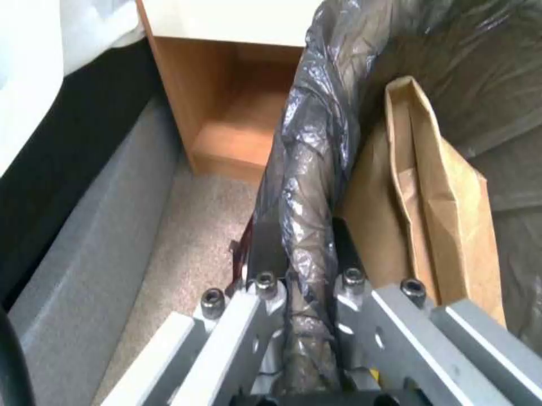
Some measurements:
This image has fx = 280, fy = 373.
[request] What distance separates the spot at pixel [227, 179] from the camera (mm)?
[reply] 674 millimetres.
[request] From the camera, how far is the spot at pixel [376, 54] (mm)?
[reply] 132 millimetres.
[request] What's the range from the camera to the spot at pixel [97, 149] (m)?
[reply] 0.438 metres.
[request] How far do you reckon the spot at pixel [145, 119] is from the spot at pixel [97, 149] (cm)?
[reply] 11.4 centimetres.
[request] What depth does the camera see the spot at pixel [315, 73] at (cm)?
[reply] 13.2 centimetres.
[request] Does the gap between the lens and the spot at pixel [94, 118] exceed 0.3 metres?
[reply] Yes.
